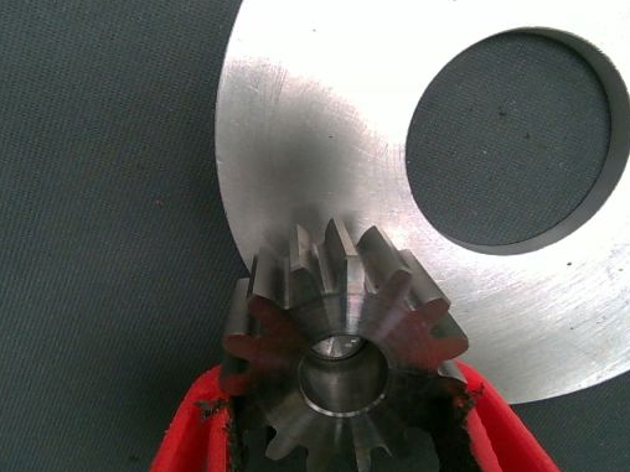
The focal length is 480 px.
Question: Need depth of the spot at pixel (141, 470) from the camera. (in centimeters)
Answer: 14.0 cm

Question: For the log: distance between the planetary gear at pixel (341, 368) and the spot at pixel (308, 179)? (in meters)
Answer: 0.046 m

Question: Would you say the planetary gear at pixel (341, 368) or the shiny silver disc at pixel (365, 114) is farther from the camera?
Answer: the shiny silver disc

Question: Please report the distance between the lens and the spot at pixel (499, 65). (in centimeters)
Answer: 11.1 cm

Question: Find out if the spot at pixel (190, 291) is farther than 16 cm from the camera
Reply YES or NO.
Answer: NO

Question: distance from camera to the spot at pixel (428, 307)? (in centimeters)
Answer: 7.5 cm

